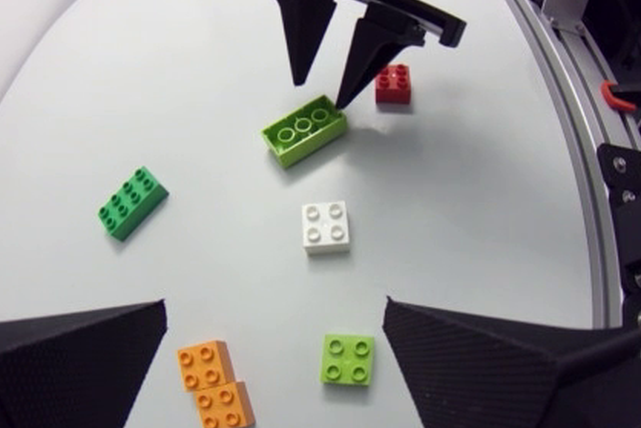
<question>If the small orange plastic brick seen at x=204, y=359 and the lime green two-by-four brick seen at x=313, y=123 swapped places, which one would move rightward in the picture, the lime green two-by-four brick seen at x=313, y=123 or the small orange plastic brick seen at x=204, y=359?
1. the lime green two-by-four brick 2. the small orange plastic brick</question>
<answer>2</answer>
<question>If the camera were pointing due south, would the lime green two-by-four brick seen at x=313, y=123 be east or west of the small orange plastic brick seen at x=204, y=359?
1. west 2. east</question>
<answer>1</answer>
